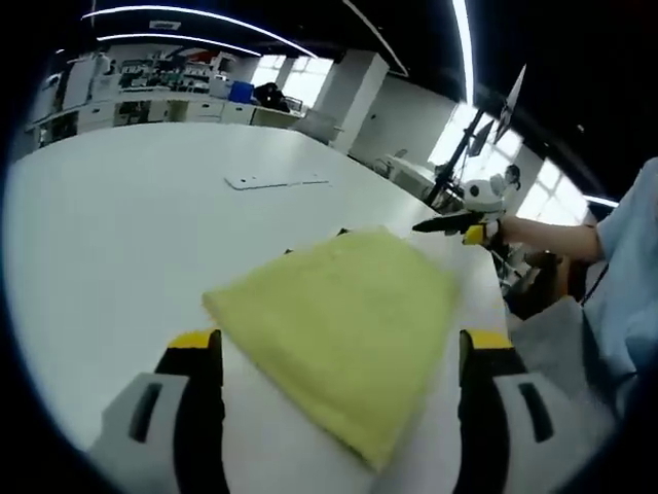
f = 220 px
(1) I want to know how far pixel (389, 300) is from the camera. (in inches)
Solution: 10.6 in
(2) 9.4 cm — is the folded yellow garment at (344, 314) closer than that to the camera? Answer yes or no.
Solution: no
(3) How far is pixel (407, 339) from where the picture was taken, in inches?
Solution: 8.8 in
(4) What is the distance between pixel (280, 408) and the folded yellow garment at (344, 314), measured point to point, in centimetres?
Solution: 12.1 cm
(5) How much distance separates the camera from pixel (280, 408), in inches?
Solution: 4.7 in
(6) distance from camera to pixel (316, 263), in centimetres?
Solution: 26.8 cm
